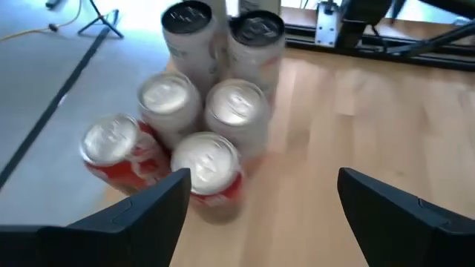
How far to go forward till I'm level with the Coke can near column 124, row 158?
90 millimeters

How far to go forward till I'm level with the red can near column 205, row 153?
91 millimeters

How far to the side of the end effector does the red can near column 205, row 153 lie?
Left 40 millimeters

For alignment with the Coke can near column 124, row 158, would you move the gripper left or right?
Left

